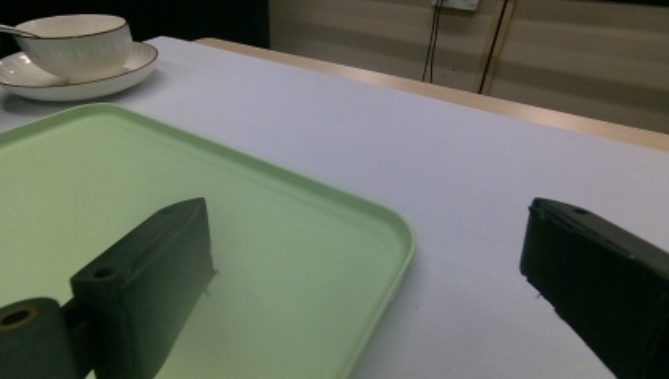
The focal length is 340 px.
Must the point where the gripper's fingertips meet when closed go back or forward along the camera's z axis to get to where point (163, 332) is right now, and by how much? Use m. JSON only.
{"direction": "back", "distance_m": 0.045}

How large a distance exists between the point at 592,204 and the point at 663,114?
1.32 meters

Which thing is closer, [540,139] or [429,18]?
[540,139]

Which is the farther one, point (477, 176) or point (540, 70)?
point (540, 70)

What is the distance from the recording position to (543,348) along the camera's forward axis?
0.17 metres

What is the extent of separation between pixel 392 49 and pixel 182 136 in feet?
4.35

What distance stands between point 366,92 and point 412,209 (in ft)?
0.72

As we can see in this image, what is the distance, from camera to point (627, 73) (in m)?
1.15

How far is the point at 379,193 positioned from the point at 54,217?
0.24 metres

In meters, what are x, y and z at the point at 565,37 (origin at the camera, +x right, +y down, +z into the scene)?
(0.809, -0.531, 1.188)

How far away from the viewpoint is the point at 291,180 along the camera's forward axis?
271mm

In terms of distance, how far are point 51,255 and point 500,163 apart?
34.8 centimetres

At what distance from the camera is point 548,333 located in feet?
0.59

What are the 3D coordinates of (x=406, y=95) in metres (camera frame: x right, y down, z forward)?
(0.089, -0.115, 0.423)

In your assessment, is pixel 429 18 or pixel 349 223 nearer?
pixel 349 223

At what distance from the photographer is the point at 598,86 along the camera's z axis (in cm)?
121.0

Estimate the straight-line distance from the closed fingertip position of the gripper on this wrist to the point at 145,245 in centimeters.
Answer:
6.5

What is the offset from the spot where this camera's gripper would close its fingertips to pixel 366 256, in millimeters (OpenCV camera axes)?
(12, 36, 104)

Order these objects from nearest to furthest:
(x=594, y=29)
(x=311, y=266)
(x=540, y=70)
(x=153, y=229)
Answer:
(x=153, y=229)
(x=311, y=266)
(x=594, y=29)
(x=540, y=70)

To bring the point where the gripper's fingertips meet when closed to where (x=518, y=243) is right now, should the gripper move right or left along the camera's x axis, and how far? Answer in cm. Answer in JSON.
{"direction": "right", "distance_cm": 11.6}

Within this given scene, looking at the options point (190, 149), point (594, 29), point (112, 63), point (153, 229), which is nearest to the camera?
point (153, 229)

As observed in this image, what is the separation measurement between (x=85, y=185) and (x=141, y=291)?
0.27 metres

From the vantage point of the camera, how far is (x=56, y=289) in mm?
196

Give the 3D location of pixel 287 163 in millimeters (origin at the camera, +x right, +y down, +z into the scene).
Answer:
(-41, -23, 304)

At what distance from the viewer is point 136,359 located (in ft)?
0.20

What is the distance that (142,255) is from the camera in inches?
2.51

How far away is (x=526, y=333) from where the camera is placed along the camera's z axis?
0.18 m
